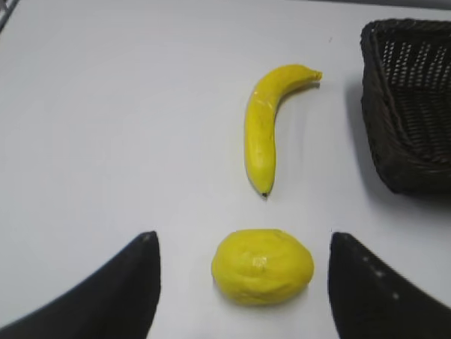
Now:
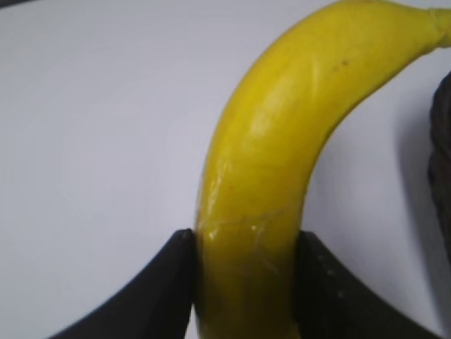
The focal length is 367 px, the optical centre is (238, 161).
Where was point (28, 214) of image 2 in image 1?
[109, 57]
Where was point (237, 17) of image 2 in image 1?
out of view
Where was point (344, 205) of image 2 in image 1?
[333, 98]
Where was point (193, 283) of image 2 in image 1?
on the gripper
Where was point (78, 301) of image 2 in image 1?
[130, 113]
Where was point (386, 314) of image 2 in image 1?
on the gripper
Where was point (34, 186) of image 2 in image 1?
[119, 42]
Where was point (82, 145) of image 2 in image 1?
[161, 28]
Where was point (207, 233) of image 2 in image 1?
moved
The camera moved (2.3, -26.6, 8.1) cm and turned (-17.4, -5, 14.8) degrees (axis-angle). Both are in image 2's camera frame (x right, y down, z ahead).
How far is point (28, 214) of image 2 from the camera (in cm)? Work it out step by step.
Same point in image 1: (109, 57)
Lens distortion: small
Corrected for the turn = (109, 57) rotated by (17.4, 5, -14.8) degrees = (90, -33)
Parallax in y = -33 − 214 = -247 px
Pixels from centre = -33 − 161 = -194 px
Depth = (focal length × move down − pixels from centre × move ahead) ÷ parallax = (367 × (-26.6) − (-194) × 8.1) ÷ (-247) = (-9762.2 − (-1571.4)) ÷ (-247) = -8190.8 ÷ (-247) = 33.2 cm
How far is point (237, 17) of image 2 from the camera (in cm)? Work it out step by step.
Same point in image 1: out of view, so can't triangulate
Depth ≈ 33.8 cm
